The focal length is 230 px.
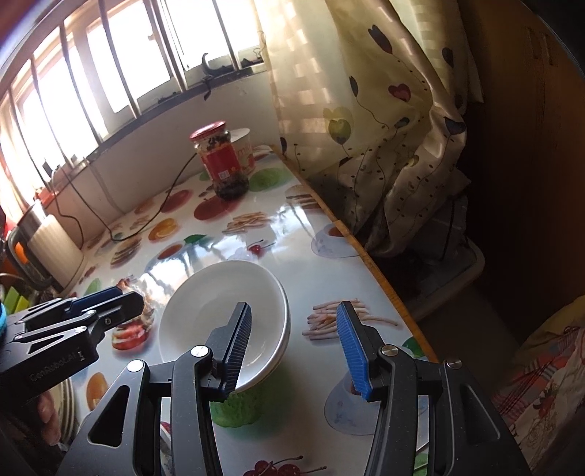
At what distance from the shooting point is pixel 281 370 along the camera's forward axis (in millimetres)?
169

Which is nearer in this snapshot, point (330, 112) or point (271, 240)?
point (271, 240)

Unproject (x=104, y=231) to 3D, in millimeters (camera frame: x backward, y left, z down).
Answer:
(-503, 565, -52)

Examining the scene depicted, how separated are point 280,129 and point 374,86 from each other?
0.769ft

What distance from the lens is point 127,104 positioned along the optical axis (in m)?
0.406

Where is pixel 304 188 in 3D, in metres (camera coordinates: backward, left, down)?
(-0.351, -0.020, -0.096)

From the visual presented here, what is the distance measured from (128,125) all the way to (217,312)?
0.561m

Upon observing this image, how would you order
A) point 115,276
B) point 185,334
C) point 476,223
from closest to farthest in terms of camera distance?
point 185,334 → point 115,276 → point 476,223

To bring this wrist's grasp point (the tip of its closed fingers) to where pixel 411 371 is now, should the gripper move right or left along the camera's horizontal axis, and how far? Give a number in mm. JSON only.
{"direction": "right", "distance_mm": 40}

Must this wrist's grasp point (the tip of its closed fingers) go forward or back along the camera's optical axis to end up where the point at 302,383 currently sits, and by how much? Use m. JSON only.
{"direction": "forward", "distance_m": 0.028}

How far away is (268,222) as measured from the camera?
1.014 feet

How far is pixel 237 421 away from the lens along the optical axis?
0.143m

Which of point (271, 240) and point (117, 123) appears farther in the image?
point (117, 123)

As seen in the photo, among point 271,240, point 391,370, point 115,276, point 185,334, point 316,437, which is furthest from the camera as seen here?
point 115,276

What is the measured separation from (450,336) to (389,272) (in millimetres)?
279

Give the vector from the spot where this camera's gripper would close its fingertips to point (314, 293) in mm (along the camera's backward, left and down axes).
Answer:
(-84, -21, 7)

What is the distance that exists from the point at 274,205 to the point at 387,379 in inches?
11.71

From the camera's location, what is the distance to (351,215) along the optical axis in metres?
0.456

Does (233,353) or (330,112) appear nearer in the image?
(233,353)

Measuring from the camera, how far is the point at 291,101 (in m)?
0.391

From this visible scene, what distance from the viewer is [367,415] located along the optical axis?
0.126 meters

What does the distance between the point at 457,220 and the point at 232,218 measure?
0.524 meters

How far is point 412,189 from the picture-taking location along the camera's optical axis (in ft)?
1.210

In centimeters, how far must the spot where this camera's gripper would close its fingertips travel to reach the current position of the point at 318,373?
7.4

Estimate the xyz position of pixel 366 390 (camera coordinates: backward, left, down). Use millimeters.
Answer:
(-64, -26, 50)

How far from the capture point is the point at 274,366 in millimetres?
127

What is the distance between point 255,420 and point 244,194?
345 millimetres
